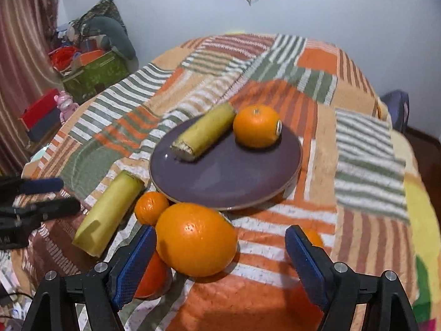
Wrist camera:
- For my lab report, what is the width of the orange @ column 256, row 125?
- 6.3 cm
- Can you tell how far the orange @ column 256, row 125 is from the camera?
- 22.5 cm
